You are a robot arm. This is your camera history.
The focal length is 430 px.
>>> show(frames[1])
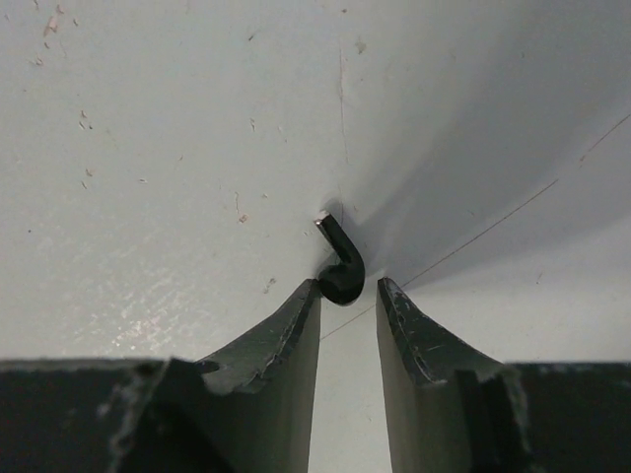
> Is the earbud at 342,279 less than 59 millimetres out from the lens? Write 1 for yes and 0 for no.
0
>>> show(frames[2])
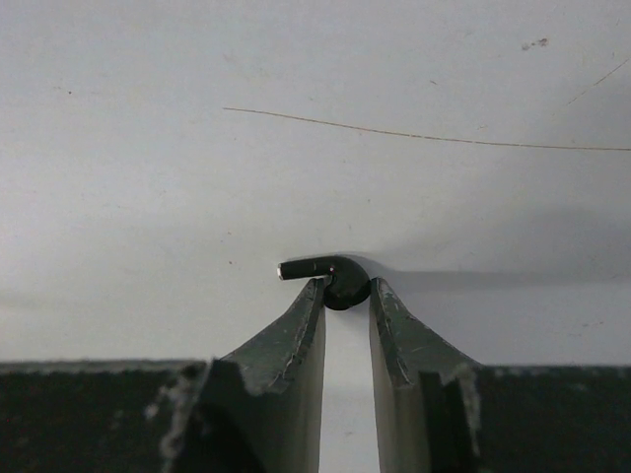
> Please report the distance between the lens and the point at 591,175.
134 millimetres
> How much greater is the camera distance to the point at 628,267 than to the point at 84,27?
22 millimetres
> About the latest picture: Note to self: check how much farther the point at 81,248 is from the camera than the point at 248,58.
25 millimetres
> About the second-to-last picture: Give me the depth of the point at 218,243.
148 millimetres
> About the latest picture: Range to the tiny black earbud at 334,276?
146 millimetres
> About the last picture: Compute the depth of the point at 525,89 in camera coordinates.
125 millimetres
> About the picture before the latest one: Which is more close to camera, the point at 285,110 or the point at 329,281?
the point at 285,110
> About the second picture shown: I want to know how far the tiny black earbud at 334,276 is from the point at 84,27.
105 millimetres
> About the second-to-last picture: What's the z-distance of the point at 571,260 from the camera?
140 millimetres
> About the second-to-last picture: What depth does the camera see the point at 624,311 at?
147 millimetres
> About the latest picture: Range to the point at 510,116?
128 millimetres
